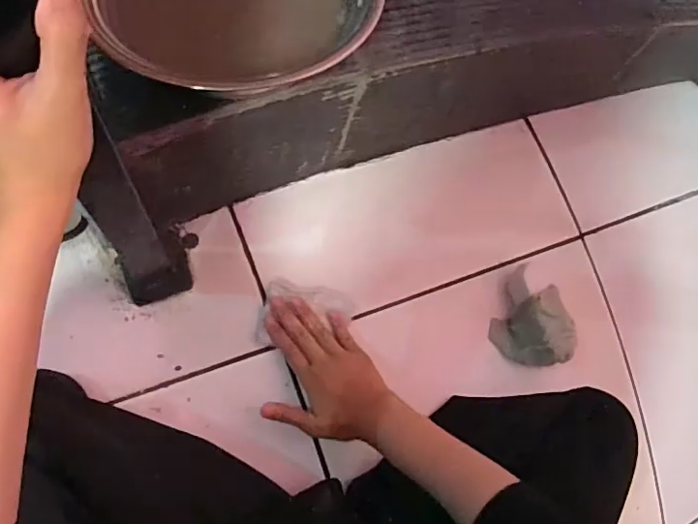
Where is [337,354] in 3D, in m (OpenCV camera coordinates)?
(-0.011, 0.089, 0.580)

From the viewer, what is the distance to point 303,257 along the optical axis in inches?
25.46

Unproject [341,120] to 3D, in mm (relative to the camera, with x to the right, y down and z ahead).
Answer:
(-3, -136, 567)

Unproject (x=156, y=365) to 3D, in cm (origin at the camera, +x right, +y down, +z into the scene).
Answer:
(-19.8, 10.6, 58.7)

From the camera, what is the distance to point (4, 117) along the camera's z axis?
0.208 m

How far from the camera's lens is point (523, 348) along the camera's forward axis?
0.655m

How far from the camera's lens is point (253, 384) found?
59.8cm

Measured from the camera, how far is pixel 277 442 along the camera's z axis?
58.9 cm

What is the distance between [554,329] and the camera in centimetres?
62.1

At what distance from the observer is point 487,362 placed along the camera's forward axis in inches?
25.40

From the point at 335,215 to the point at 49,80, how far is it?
471 mm

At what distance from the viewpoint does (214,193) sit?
1.998ft

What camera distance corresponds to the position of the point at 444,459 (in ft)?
1.539

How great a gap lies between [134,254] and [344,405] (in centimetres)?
23.6
